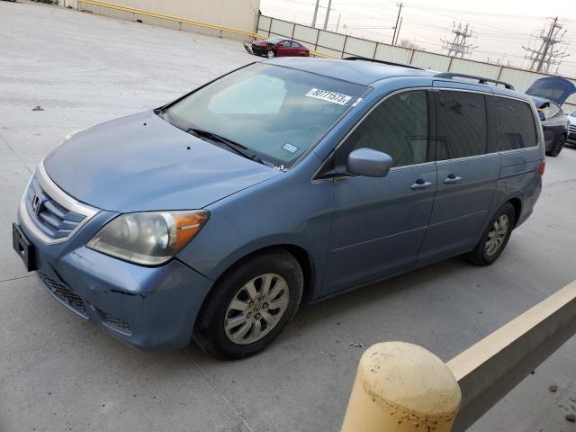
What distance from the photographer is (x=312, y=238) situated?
9.91 feet

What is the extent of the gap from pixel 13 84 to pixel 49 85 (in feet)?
2.36

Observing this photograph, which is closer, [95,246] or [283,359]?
[95,246]

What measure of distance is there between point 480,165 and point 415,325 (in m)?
1.51

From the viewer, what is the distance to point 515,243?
20.1ft

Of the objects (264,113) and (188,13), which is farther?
(188,13)

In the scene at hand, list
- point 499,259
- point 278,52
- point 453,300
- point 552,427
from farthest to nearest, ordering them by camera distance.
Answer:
point 278,52, point 499,259, point 453,300, point 552,427

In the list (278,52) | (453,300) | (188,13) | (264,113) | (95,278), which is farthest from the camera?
(188,13)

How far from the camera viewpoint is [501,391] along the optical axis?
182 centimetres

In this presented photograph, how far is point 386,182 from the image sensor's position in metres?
3.41

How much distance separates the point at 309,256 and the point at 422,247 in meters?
1.29

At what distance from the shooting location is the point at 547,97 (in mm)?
16812

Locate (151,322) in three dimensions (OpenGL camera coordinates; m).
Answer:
(-0.67, -0.53, -2.48)

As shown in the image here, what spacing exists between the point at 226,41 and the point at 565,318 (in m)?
36.9

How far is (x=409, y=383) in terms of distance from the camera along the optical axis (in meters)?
1.17

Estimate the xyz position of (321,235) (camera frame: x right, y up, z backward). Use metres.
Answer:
(0.21, -0.12, -3.07)

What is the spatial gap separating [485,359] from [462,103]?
3.00 metres

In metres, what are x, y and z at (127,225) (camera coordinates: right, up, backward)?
(-0.80, -0.05, -2.51)

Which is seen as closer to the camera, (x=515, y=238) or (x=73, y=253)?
(x=73, y=253)

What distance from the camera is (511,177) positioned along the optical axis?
186 inches

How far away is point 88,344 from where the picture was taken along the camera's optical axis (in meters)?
2.89

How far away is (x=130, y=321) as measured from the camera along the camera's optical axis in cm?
248

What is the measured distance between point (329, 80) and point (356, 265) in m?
1.34
